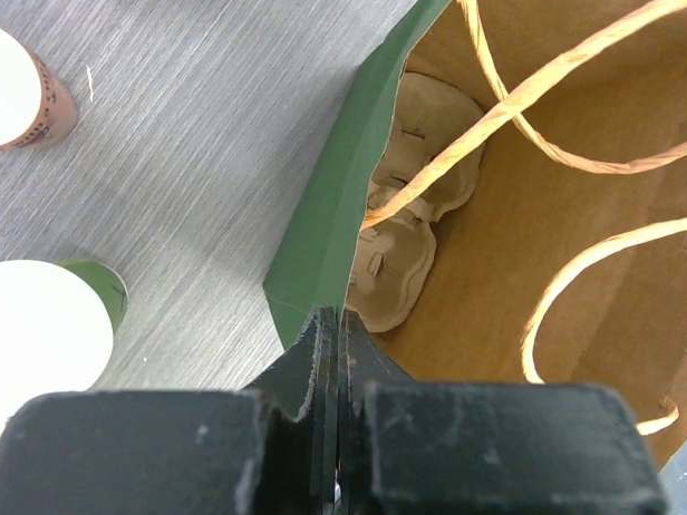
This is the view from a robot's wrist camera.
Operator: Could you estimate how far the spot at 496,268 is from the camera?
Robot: roughly 27.6 cm
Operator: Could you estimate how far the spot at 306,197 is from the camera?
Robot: roughly 34.1 cm
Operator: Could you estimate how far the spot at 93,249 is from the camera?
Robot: roughly 34.5 cm
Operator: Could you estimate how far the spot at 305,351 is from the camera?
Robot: roughly 10.0 cm
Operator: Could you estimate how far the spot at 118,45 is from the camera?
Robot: roughly 32.9 cm
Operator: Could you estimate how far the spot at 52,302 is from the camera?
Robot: roughly 24.3 cm
